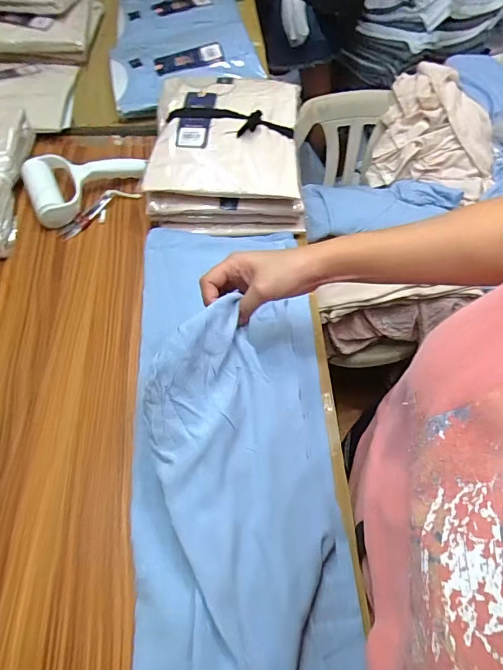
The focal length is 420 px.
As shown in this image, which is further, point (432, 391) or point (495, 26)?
point (495, 26)

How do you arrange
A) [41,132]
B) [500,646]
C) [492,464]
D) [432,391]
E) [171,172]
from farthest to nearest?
[41,132]
[171,172]
[432,391]
[492,464]
[500,646]

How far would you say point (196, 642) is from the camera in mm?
356

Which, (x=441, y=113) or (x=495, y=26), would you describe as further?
(x=495, y=26)

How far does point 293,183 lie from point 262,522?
0.42m

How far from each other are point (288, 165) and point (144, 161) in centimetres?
22.9

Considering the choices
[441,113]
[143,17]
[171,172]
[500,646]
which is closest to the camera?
[500,646]

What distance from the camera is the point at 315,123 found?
998 millimetres

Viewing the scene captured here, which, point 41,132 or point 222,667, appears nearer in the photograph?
point 222,667

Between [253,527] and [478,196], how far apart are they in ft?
3.09

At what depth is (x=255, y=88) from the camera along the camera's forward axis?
634mm

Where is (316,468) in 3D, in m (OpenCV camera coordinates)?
(0.066, 0.136, 0.429)

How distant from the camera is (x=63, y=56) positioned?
0.78 metres

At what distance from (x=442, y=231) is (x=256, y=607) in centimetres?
37.2

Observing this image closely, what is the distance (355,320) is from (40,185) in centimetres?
66.6

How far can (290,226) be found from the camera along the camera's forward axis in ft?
1.99

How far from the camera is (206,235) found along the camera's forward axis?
59.0cm

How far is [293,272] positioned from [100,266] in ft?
0.99

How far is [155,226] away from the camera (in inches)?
23.55

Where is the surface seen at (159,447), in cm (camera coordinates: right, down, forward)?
(-8.4, 10.4, 38.6)

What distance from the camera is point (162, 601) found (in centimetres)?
37.0

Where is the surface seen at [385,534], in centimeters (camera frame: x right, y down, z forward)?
(10.4, 15.5, 32.5)

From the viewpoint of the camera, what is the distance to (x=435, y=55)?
147.6 cm
